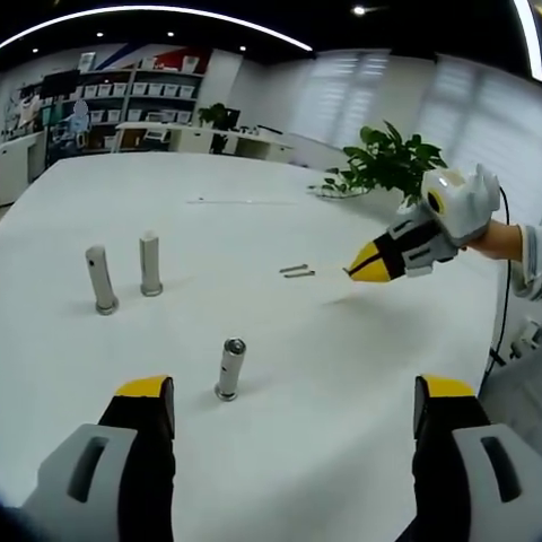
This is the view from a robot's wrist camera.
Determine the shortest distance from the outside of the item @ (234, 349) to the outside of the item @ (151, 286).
12.0 centimeters.
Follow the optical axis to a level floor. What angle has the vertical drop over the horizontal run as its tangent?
33°.
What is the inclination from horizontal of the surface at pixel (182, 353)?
0°.
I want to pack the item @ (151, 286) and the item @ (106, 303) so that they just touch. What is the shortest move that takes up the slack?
2.9 centimeters.
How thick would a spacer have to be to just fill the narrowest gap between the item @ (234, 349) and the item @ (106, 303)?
12.7 centimeters.
